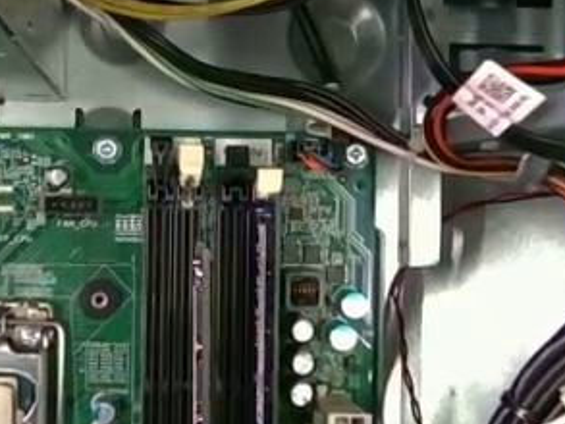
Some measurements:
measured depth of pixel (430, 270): 25 cm
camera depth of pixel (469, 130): 20 cm
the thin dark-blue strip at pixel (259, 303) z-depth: 21 cm
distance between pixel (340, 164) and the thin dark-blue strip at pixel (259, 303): 5 cm
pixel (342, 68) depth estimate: 24 cm
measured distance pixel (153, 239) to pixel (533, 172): 10 cm
